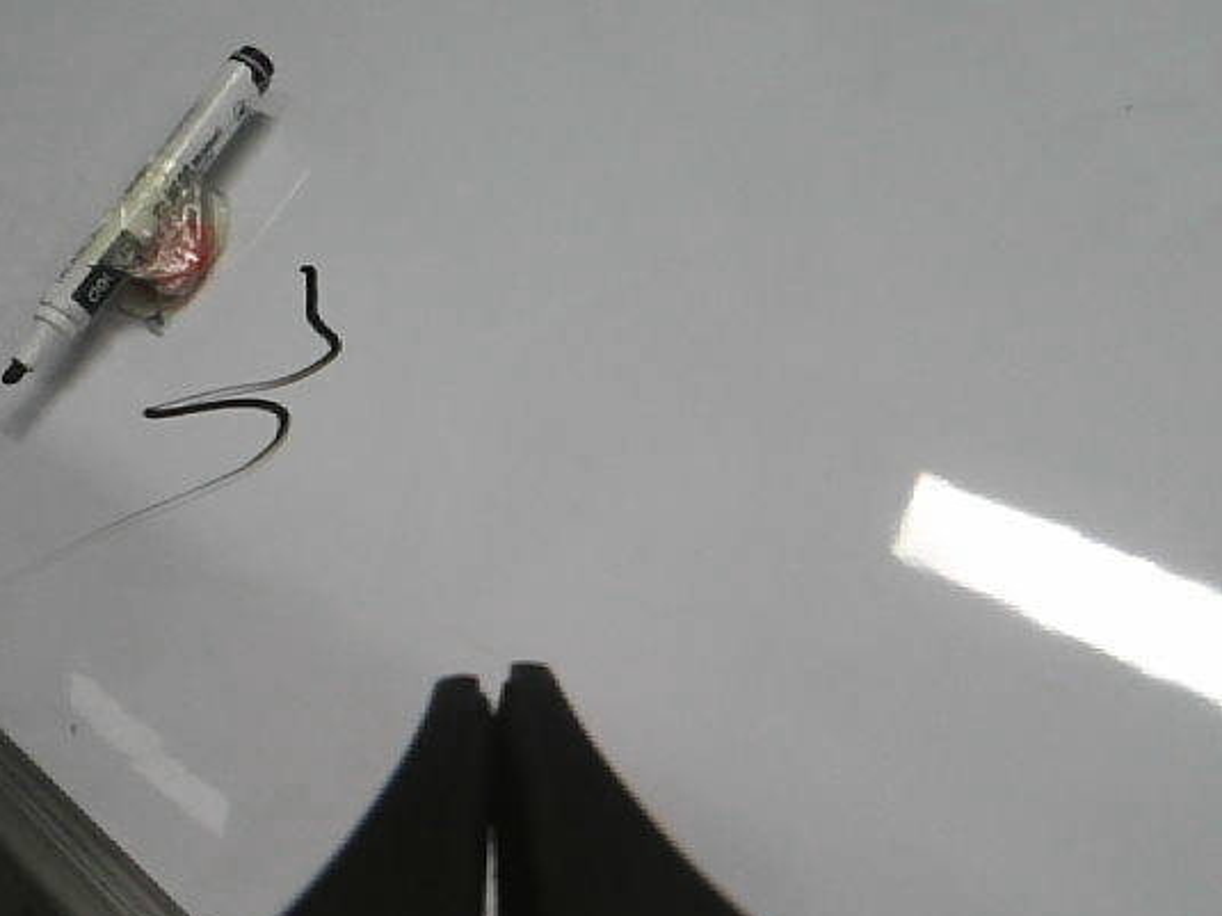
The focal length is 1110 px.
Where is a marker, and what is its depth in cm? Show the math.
Pixel: (202, 135)
Endpoints: (10, 382), (263, 55)
Span in pixels = √((263 - 10)² + (382 - 55)²) = 413 px
Real span ≈ 13.6 cm
Depth = focal length · real span / span in pixels = 1110 · 13.6 / 413 = 36.6 cm
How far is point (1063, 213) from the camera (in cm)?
29.8
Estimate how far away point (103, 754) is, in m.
0.287
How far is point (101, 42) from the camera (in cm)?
43.9
